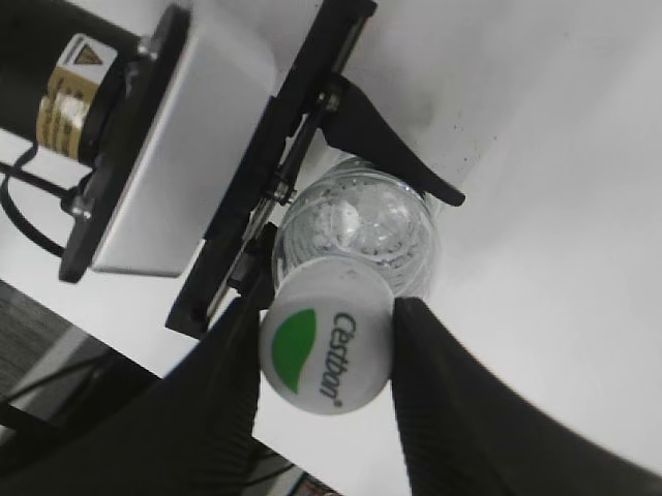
A time-of-flight sensor at the camera times light round trips. Which gives the shorter round trip: the cap at <326, 350> or the cestbon bottle at <357, 233>? -> The cap.
Sweeping upward from the bottom border of the picture, would the cap at <326, 350> be reached before the cestbon bottle at <357, 233>? -> Yes.
